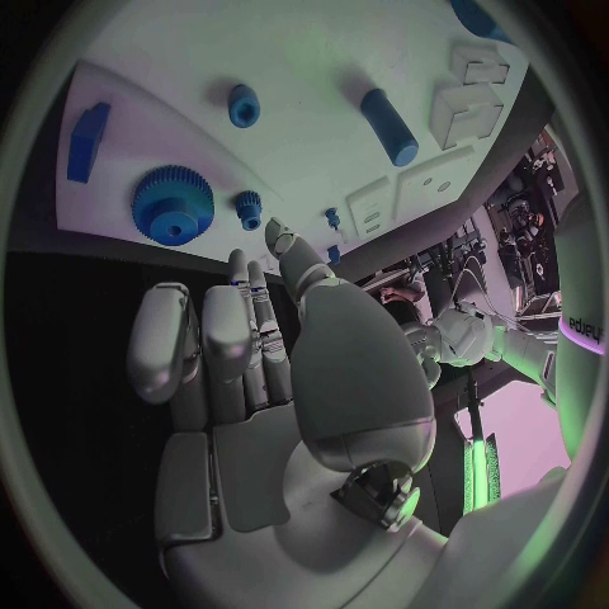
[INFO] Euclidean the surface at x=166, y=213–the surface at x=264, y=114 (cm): 8
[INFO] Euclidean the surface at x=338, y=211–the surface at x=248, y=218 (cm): 12
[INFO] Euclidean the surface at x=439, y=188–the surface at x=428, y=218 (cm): 15
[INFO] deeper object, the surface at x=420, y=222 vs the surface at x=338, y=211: surface at x=420, y=222
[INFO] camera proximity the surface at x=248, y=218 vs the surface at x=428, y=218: surface at x=248, y=218
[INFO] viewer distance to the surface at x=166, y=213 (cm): 8
